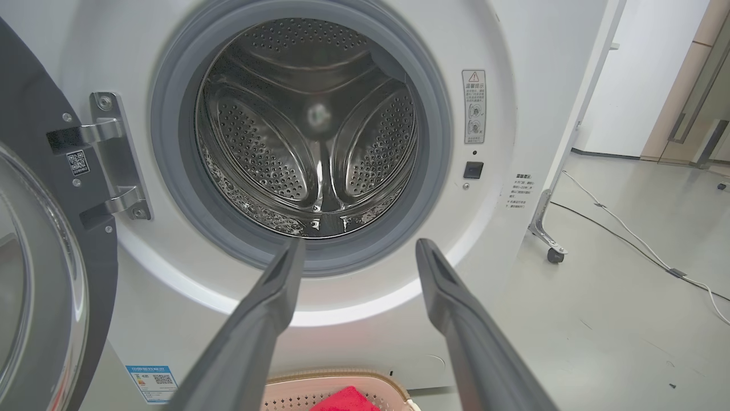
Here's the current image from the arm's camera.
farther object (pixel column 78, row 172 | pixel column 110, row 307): pixel column 110, row 307
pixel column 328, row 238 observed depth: 0.39 m
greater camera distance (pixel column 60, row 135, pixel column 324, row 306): pixel column 324, row 306
